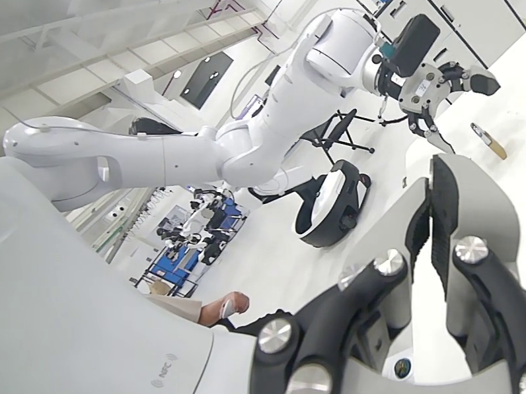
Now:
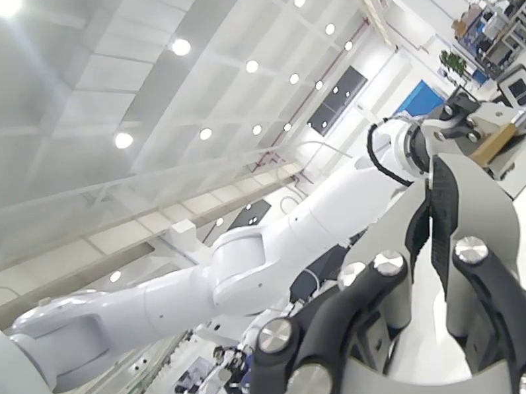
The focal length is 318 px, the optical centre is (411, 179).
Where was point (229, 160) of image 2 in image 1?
[180, 3]
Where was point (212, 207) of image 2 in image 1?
[167, 57]
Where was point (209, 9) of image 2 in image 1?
out of view
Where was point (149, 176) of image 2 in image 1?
[89, 18]
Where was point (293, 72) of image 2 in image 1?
out of view
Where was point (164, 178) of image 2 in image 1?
[107, 21]
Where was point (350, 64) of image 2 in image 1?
out of view
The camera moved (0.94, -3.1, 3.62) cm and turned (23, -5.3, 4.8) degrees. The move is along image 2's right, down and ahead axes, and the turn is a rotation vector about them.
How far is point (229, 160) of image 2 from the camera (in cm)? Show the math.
Same point in image 1: (180, 3)
Lens distortion: too large to triangulate
Depth by eye ≈ 559.4 cm
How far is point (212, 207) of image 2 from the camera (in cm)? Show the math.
Same point in image 1: (167, 57)
Lens distortion: too large to triangulate
Depth by eye ≈ 533.2 cm
